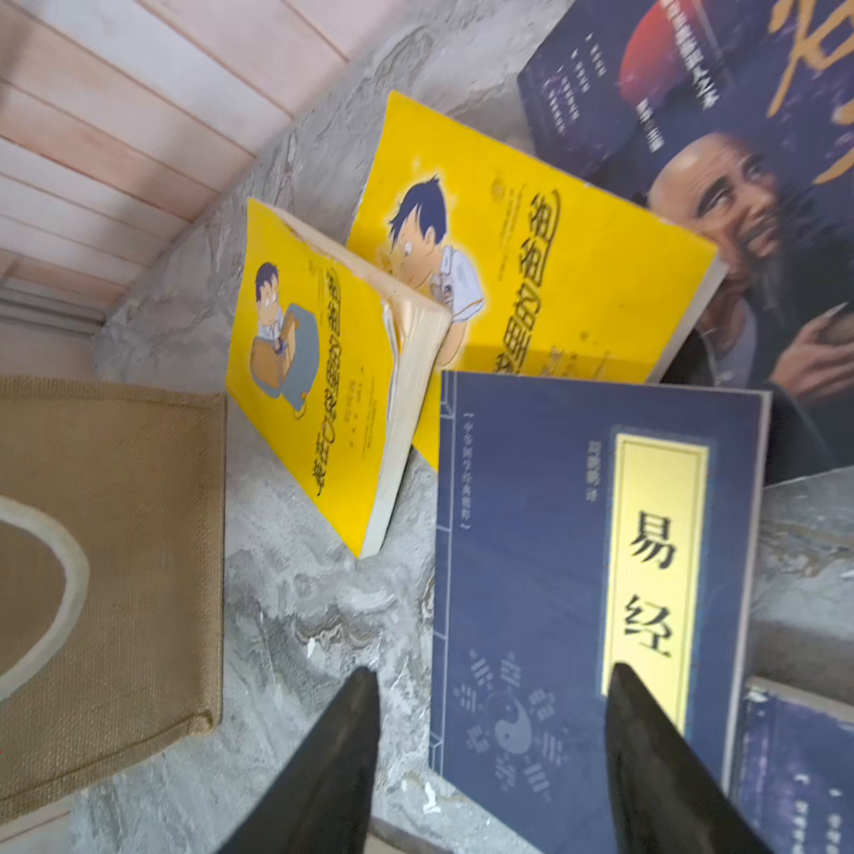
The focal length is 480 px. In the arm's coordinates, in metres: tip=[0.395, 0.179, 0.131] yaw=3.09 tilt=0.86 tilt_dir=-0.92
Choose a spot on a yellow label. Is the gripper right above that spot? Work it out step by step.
Yellow label: pixel (655, 577)
Going straight down, the gripper lands at: (652, 613)
Error right in the image ≈ 0.002 m
Error up in the image ≈ 0.011 m
Image right, in the arm's axes = (cos(yaw), sin(yaw)) = (cos(3.09), sin(3.09)) = (-0.999, 0.052)
Image up, in the arm's axes = (-sin(yaw), cos(yaw)) = (-0.052, -0.999)
Move = error right × image right + error up × image up = 0.002 × (-0.999, 0.052) + 0.011 × (-0.052, -0.999) = (-0.003, -0.011) m
Target = tip + move = (0.395, 0.179) + (-0.003, -0.011) = (0.392, 0.168) m
Length of the move = √((-0.003)² + (-0.011)²) = 0.011 m
Lined up (within 0.02 m)? 0.011 < 0.02, so yes
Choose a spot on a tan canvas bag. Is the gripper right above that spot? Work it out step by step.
Tan canvas bag: pixel (25, 554)
Going straight down, the gripper lands at: (652, 613)
Error right in the image ≈ -0.361 m
Error up in the image ≈ 0.000 m
Image right, in the arm's axes = (cos(yaw), sin(yaw)) = (cos(3.09), sin(3.09)) = (-0.999, 0.052)
Image up, in the arm's axes = (-sin(yaw), cos(yaw)) = (-0.052, -0.999)
Move = error right × image right + error up × image up = -0.361 × (-0.999, 0.052) + 0.000 × (-0.052, -0.999) = (0.361, -0.019) m
Target = tip + move = (0.395, 0.179) + (0.361, -0.019) = (0.756, 0.160) m
Length of the move = √(0.361² + (-0.019)²) = 0.361 m
Lined up (within 0.02 m)? 0.361 ≥ 0.02, so no
